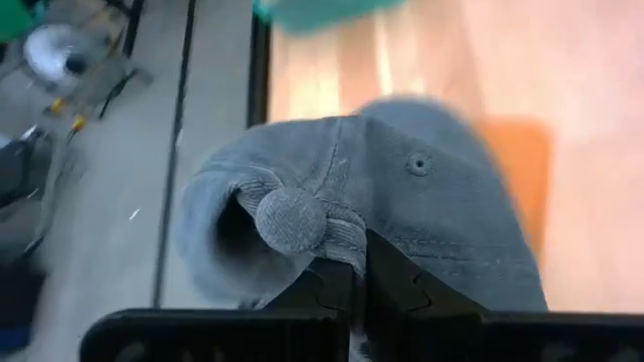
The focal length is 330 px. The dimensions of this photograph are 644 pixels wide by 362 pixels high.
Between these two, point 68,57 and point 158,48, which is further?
point 158,48

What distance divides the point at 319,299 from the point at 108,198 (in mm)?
2458

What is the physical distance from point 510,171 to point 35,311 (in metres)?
2.810

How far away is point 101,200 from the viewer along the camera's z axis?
211.6 cm

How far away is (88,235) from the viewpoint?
2.059 meters

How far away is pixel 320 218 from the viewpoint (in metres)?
0.085

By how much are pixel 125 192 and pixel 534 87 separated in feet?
7.374

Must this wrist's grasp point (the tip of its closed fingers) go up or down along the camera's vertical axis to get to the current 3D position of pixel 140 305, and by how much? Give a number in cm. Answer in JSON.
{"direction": "down", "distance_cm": 59.3}

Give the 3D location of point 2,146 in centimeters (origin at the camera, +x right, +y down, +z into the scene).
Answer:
(-232.7, -28.1, 233.2)

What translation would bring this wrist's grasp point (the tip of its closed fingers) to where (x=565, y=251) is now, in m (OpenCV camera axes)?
(0.167, 0.030, 0.129)

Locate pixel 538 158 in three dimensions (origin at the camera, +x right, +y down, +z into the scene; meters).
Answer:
(0.175, -0.022, 0.264)

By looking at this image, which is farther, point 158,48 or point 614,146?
point 158,48

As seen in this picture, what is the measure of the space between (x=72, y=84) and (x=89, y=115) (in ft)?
1.460

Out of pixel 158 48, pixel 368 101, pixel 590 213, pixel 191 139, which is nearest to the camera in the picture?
pixel 590 213

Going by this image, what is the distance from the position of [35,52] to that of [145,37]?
2.440ft

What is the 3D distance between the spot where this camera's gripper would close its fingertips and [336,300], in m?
0.051

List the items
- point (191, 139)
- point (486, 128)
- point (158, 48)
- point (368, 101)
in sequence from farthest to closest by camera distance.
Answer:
point (158, 48)
point (191, 139)
point (368, 101)
point (486, 128)

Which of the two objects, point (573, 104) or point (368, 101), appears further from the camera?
point (368, 101)

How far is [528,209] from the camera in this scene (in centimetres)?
25.7

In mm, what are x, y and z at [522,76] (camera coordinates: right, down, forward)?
(177, -97, 289)

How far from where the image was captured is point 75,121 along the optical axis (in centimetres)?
263.2

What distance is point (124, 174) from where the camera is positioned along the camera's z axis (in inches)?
82.06

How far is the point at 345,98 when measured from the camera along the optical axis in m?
0.373

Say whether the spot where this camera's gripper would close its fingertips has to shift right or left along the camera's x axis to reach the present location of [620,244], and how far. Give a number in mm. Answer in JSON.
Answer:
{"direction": "right", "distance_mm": 196}

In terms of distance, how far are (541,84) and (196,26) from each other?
2451 millimetres

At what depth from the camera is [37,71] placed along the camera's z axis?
2.048 metres

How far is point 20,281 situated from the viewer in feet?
6.756
